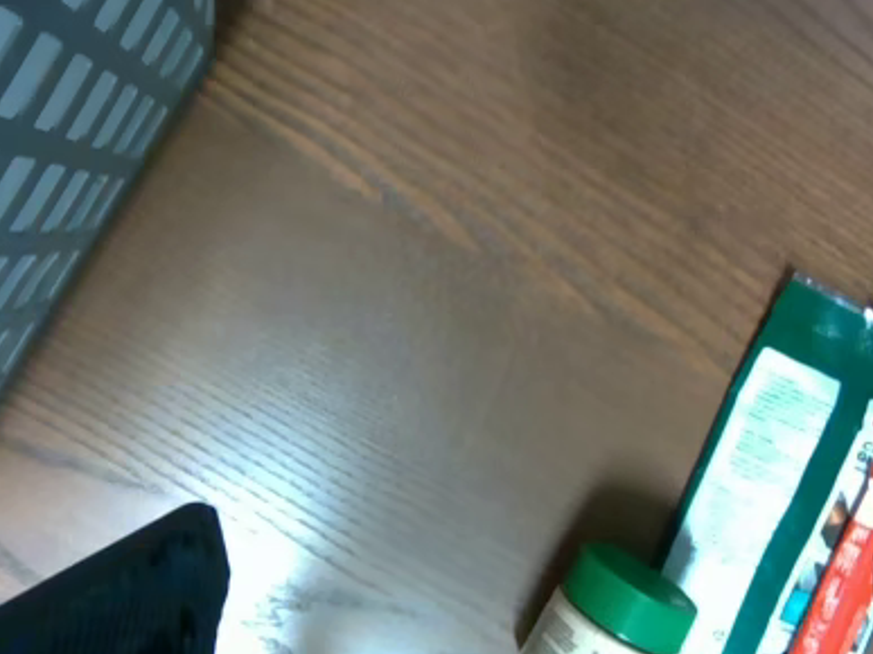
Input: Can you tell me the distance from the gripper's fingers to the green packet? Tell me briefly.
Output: The fingertips are 36.1 centimetres from the green packet.
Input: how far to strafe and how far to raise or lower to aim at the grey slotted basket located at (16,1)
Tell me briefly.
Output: It needs 13.6 centimetres left and 5.6 centimetres up.
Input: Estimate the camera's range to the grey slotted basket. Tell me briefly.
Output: I'd say 18.7 centimetres.
